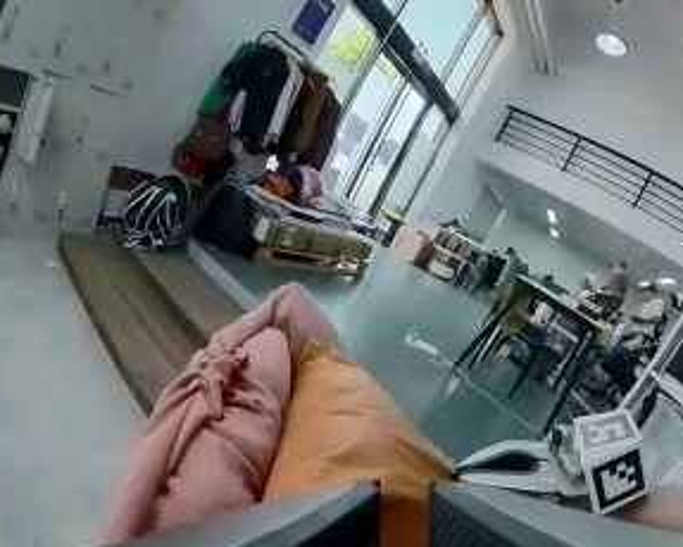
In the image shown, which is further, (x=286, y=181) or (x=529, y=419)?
(x=286, y=181)

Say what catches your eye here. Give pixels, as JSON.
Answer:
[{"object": "cushion", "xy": [346, 453]}]

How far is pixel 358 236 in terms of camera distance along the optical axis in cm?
313.5

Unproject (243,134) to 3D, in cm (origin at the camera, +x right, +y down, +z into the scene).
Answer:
(-74.7, -105.1, 267.4)

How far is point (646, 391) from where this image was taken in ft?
2.762

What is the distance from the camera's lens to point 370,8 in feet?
11.736

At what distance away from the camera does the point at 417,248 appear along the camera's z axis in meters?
5.302

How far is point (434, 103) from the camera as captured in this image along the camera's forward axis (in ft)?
17.488

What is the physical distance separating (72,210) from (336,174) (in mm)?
2725

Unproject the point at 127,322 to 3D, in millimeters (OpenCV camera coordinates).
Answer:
(-986, 204, 1558)

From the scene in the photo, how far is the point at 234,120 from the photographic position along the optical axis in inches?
102.67

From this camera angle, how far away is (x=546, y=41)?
207.58 inches

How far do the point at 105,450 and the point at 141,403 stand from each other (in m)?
0.242

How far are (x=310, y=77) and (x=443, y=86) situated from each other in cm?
319.3

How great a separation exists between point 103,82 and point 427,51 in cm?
431.0

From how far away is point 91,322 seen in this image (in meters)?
1.580

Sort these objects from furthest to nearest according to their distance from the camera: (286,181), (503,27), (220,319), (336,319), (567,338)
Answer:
(503,27), (567,338), (286,181), (336,319), (220,319)

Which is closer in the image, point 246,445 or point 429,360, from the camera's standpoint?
point 246,445
